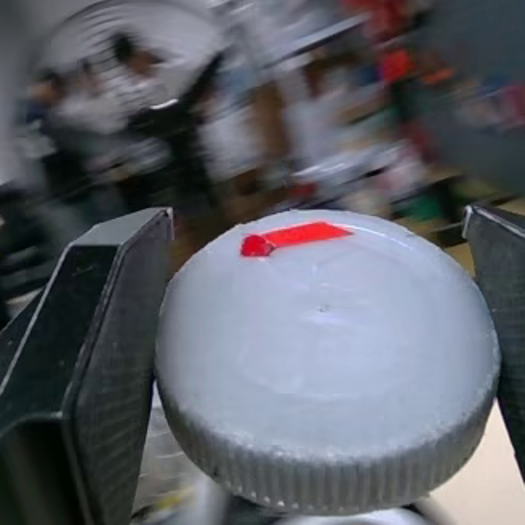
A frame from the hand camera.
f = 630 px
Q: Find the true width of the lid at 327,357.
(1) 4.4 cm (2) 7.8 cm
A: 1
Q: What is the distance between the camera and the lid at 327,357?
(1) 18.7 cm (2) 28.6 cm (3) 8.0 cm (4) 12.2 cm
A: 3
